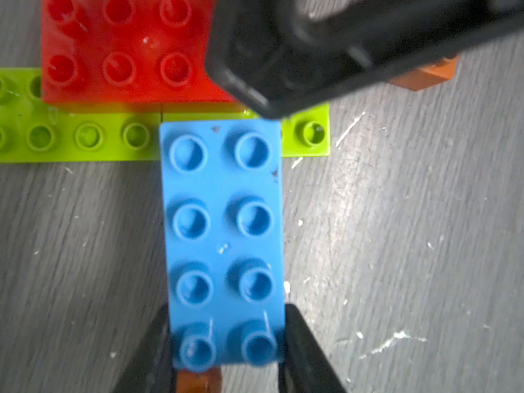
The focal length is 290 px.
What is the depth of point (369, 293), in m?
0.13
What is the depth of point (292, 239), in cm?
12.7
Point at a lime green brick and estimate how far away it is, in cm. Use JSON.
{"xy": [25, 131], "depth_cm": 10.2}
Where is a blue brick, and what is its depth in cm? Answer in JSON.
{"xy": [220, 157], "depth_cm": 7.8}
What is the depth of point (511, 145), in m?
0.14
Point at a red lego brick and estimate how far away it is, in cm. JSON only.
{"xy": [124, 42], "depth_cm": 8.7}
